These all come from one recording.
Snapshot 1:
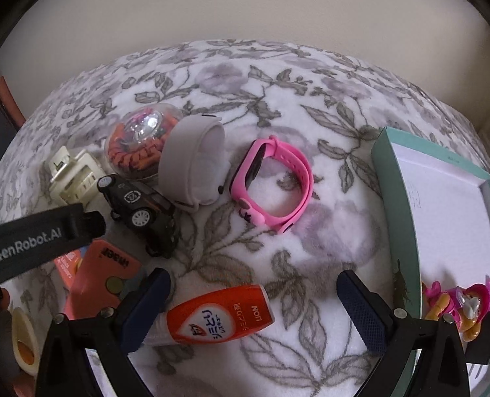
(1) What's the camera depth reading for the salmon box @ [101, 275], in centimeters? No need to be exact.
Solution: About 8 cm
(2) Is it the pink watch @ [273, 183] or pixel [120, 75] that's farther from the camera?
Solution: Pixel [120, 75]
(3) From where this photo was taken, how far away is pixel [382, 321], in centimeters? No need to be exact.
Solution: About 5 cm
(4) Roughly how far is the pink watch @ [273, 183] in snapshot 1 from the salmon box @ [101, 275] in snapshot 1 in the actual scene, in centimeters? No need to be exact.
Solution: About 12 cm
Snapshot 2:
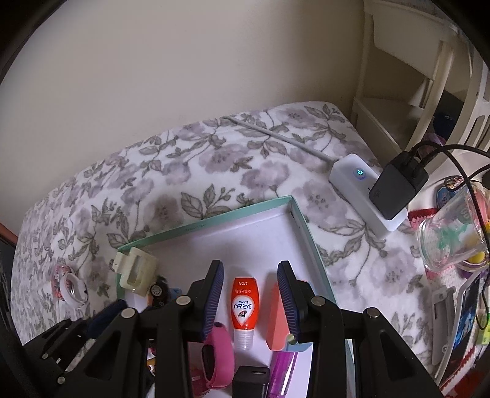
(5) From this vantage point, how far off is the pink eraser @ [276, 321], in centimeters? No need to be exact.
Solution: About 14 cm
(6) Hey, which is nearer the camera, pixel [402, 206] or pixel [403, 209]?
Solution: Pixel [402, 206]
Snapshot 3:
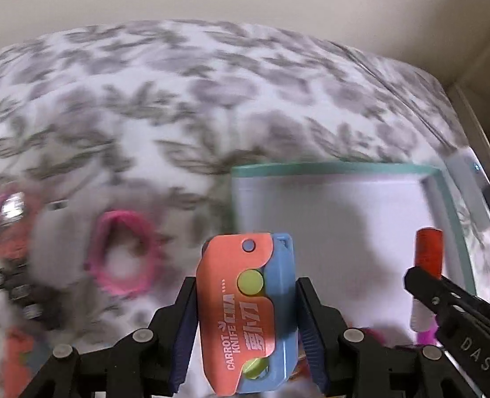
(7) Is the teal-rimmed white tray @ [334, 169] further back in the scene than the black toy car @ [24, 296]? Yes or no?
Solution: Yes
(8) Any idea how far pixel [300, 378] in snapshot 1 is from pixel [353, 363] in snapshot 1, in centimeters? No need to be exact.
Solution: About 3 cm
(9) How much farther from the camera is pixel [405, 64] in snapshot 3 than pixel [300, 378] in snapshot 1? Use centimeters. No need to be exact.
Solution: 30 cm
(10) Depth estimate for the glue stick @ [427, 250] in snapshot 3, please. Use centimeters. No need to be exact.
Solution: About 16 cm
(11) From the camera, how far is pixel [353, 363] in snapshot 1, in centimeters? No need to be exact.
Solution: About 8 cm
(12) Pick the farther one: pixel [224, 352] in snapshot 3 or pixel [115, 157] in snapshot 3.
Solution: Pixel [115, 157] in snapshot 3
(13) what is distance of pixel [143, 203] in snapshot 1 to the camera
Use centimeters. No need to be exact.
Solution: About 10 cm
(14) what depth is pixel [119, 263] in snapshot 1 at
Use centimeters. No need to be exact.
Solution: About 9 cm
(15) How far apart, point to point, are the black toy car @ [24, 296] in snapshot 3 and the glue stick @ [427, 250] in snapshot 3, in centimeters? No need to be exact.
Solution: About 29 cm
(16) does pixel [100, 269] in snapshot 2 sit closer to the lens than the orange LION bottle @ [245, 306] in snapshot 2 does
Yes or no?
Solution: No
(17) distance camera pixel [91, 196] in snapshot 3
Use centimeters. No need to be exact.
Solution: About 20 cm
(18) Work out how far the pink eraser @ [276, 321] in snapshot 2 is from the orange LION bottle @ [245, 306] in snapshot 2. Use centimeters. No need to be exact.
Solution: About 3 cm
